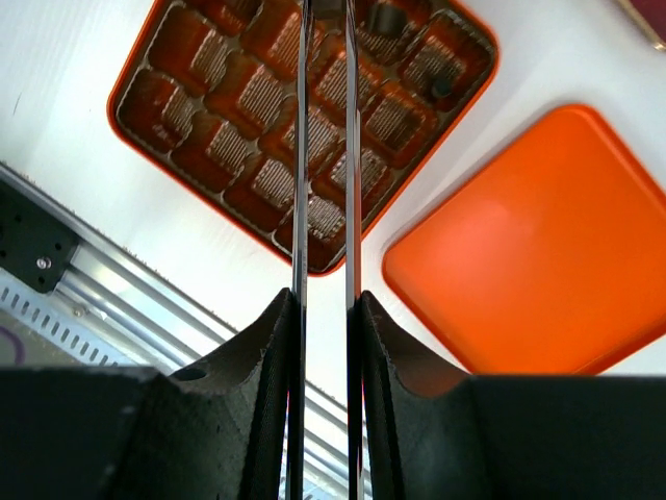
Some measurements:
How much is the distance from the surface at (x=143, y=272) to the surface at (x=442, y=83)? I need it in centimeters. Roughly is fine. Estimated: 29 centimeters.
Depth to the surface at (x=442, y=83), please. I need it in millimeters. It's roughly 268 millimeters from the lens.
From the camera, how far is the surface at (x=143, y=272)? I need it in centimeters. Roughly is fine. Roughly 36 centimeters from the viewpoint.
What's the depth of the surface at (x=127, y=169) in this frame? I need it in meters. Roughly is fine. Maybe 0.33 meters.
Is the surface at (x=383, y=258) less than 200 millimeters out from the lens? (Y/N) N
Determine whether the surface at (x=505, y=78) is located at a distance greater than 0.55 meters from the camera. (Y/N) N
